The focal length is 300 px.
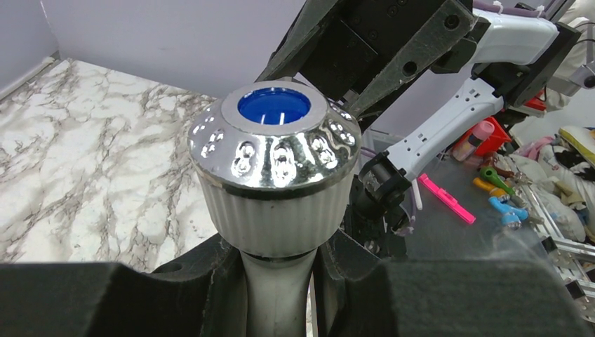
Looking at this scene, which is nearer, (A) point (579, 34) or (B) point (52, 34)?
(A) point (579, 34)

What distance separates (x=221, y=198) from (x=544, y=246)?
915 millimetres

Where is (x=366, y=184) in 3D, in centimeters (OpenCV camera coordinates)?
(12.2, 2.3, 56.2)

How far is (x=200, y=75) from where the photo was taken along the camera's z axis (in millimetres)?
789

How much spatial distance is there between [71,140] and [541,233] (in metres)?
1.080

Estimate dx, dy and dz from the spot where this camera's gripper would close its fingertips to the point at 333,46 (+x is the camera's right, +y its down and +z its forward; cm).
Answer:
(3.0, -10.5, 6.0)

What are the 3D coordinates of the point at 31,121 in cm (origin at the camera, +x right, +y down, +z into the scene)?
(-51.9, -9.7, 58.0)

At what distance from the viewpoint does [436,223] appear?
684 millimetres

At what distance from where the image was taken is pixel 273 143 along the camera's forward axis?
0.056 m

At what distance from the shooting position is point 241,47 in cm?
73.1

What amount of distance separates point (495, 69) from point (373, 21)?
15.23 inches

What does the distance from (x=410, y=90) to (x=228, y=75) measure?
0.475 m

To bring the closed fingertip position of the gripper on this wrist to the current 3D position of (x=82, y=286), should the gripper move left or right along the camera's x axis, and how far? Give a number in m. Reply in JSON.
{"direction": "left", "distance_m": 0.017}

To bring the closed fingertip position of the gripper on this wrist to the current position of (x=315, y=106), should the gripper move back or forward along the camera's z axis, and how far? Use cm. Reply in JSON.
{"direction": "back", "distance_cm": 8.3}

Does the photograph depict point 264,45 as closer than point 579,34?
No

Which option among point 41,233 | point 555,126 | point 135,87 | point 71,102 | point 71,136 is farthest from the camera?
point 555,126

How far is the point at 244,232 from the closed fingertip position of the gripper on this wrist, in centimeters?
8.4

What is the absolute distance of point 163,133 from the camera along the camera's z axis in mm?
649

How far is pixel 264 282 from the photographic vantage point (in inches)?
3.34

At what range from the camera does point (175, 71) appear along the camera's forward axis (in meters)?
0.784

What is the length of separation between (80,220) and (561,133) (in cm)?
256.7

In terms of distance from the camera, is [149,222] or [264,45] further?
[264,45]

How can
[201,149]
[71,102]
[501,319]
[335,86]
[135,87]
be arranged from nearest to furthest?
[501,319] → [201,149] → [335,86] → [71,102] → [135,87]

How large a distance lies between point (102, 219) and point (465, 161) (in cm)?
89.8

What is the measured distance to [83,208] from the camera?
0.491 metres

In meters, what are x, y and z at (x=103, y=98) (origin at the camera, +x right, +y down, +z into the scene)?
(-0.441, -0.164, 0.674)

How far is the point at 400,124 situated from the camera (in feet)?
2.824
